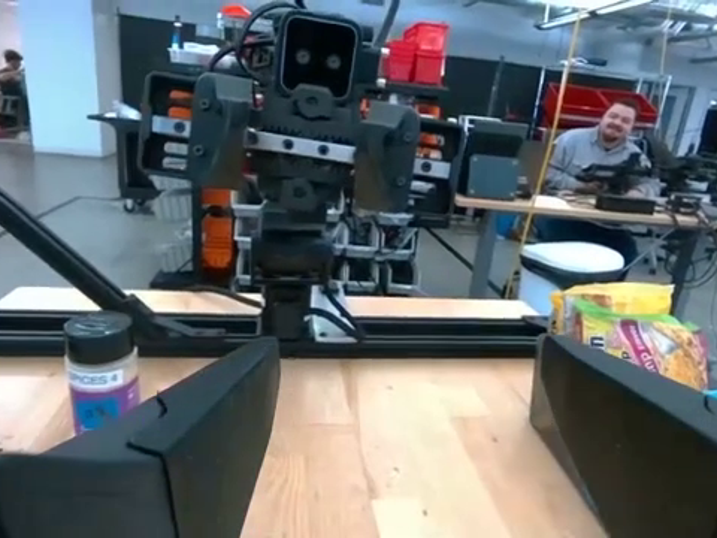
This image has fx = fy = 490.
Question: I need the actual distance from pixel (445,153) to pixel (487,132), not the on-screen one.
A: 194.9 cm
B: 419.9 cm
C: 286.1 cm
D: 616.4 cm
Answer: A: 194.9 cm

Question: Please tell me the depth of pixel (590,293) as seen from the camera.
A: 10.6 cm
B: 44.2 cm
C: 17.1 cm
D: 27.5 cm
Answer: B: 44.2 cm

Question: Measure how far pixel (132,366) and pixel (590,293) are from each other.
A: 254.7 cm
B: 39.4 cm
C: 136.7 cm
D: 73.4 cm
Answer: B: 39.4 cm

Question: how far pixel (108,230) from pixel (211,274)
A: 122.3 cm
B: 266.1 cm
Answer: A: 122.3 cm

